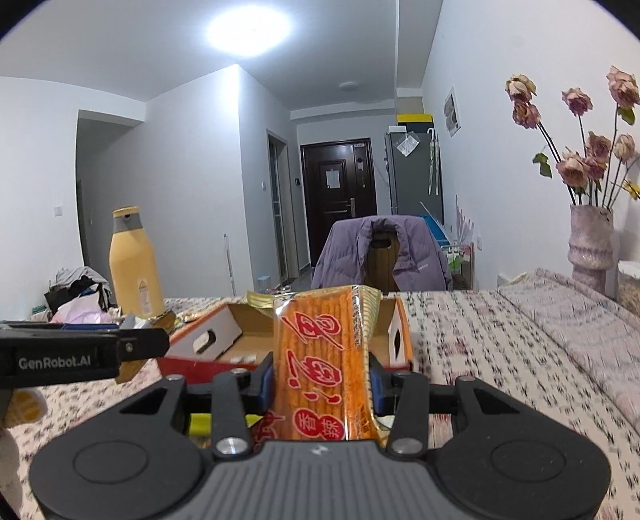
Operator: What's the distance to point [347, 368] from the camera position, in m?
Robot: 0.125
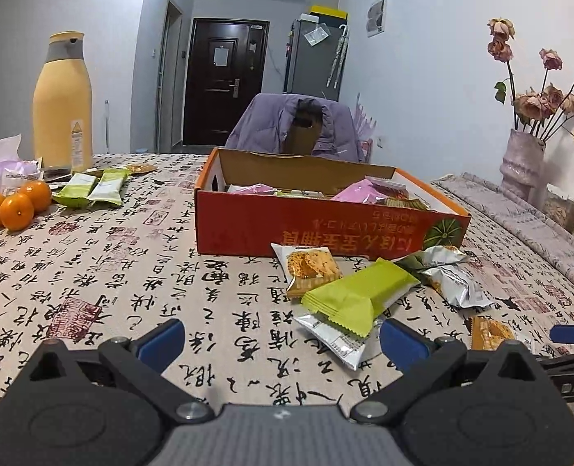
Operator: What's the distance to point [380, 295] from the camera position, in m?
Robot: 0.228
